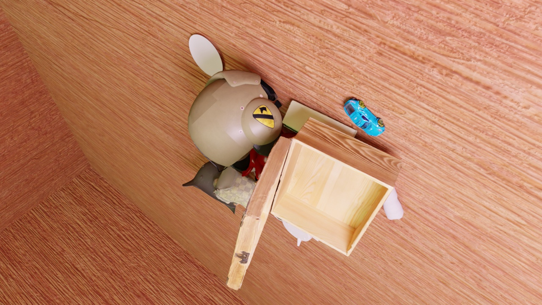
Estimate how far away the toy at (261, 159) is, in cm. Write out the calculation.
Edges: (285, 127), (244, 176)
True size parallel to the image plane ≈ 18.2 cm
Size in pixels = √((285 - 244)² + (176 - 127)²) = 64 px
Focal length ≈ 390 px
Depth = focal length · true size / size in pixels = 390 · 18.2 / 64 = 110.9 cm
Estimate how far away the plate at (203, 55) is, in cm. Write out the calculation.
Edges: (193, 34), (215, 73)
True size parallel to the image plane ≈ 13.1 cm
Size in pixels = √((215 - 193)² + (73 - 34)²) = 45 px
Depth = focal length · true size / size in pixels = 390 · 13.1 / 45 = 113.5 cm
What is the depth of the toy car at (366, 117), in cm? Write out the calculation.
Edges: (346, 101), (381, 133)
True size parallel to the image plane ≈ 10.6 cm
Size in pixels = √((381 - 346)² + (133 - 101)²) = 47 px
Depth = focal length · true size / size in pixels = 390 · 10.6 / 47 = 88.0 cm
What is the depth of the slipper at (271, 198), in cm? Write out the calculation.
Edges: (279, 171), (281, 221)
True size parallel to the image plane ≈ 17.8 cm
Size in pixels = √((281 - 279)² + (221 - 171)²) = 50 px
Depth = focal length · true size / size in pixels = 390 · 17.8 / 50 = 138.8 cm
